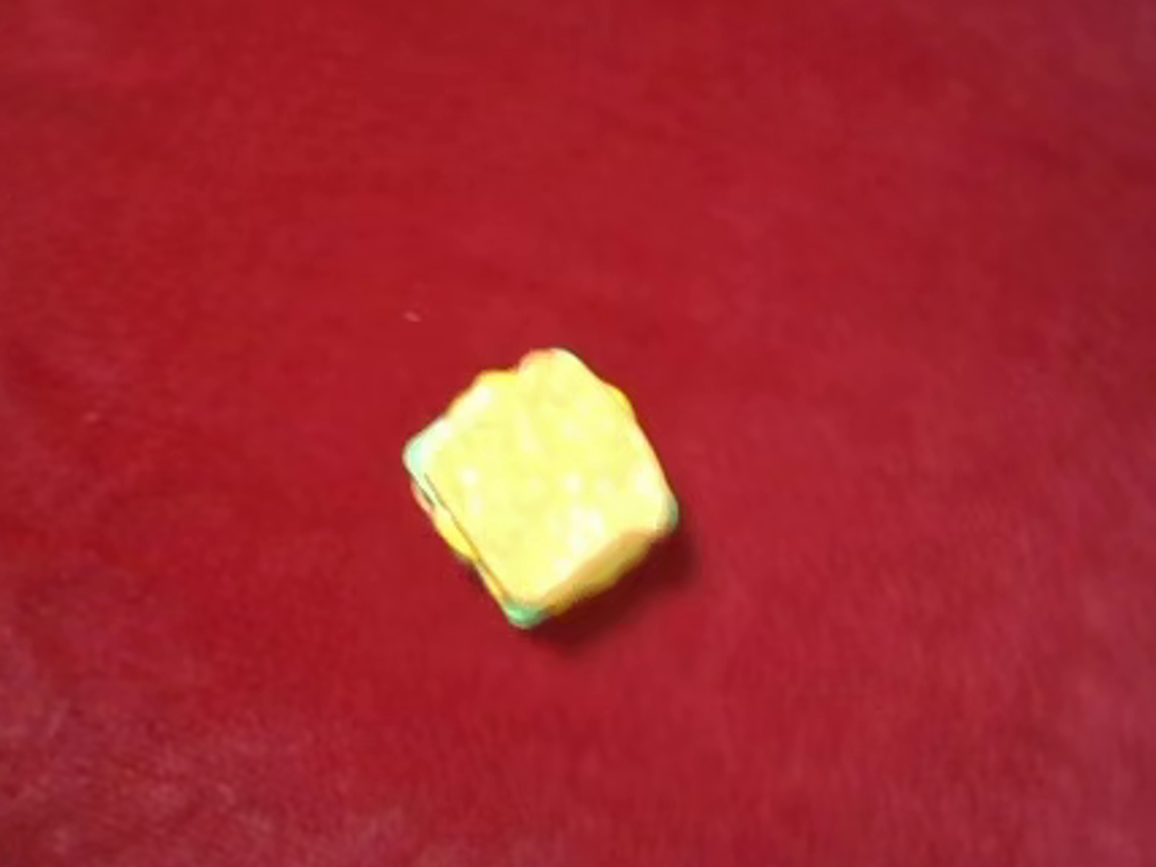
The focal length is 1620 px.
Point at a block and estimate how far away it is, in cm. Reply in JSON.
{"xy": [538, 476], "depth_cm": 39.9}
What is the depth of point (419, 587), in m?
0.42
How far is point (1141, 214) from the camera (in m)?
0.47
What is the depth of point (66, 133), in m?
0.44
